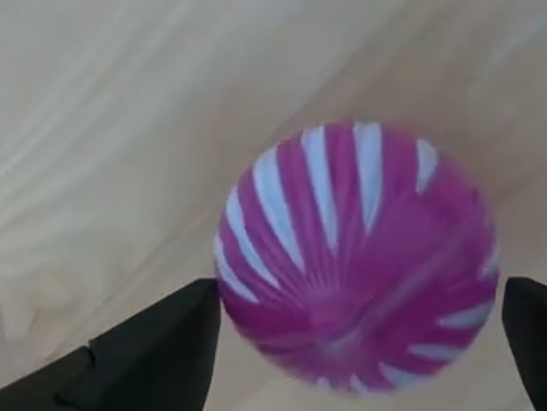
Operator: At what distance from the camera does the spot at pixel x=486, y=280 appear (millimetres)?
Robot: Looks like 91 millimetres.
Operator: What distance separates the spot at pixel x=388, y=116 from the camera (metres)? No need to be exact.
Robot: It's about 0.12 metres away.
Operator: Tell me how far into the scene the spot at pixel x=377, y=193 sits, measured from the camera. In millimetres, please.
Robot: Somewhere near 88 millimetres.
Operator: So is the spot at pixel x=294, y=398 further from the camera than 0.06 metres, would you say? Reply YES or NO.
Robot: YES
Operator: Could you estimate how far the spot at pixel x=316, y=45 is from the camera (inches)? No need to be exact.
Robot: Somewhere near 4 inches.
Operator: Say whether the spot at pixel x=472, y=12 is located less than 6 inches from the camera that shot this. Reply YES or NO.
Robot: YES
